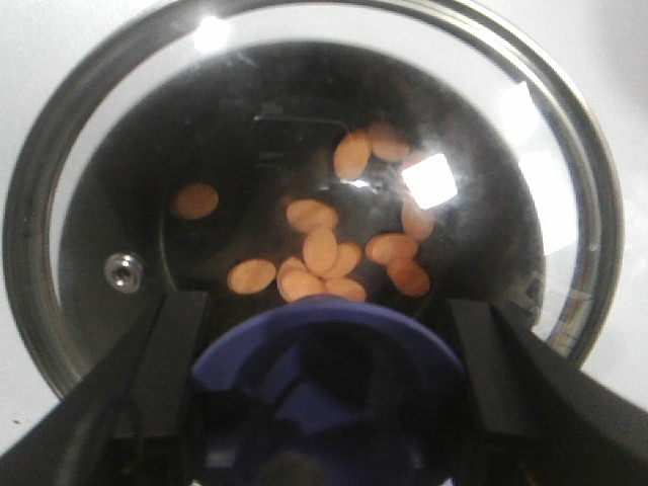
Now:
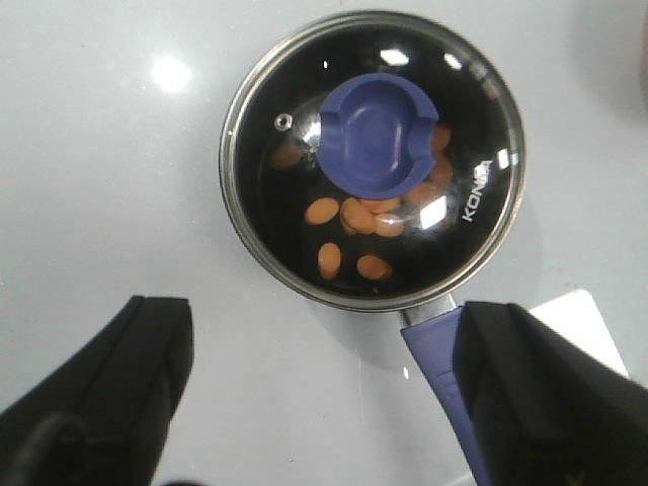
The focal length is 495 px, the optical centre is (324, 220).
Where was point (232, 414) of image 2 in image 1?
out of view
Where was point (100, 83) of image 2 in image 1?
out of view
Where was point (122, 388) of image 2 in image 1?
on the gripper
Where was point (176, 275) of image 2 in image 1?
hidden
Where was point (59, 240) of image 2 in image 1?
out of view
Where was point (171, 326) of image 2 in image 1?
on the gripper
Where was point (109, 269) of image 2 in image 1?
out of view
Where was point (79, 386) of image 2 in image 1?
on the gripper
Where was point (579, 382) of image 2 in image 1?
on the gripper
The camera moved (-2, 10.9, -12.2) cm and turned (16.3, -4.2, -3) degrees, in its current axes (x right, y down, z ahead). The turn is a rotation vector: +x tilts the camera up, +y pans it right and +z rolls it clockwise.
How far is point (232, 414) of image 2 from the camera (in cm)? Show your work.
Same point in image 1: out of view, so can't triangulate
Depth by eye: about 35.5 cm
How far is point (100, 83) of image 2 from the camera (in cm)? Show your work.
Same point in image 1: out of view, so can't triangulate
Depth by eye: about 38.5 cm
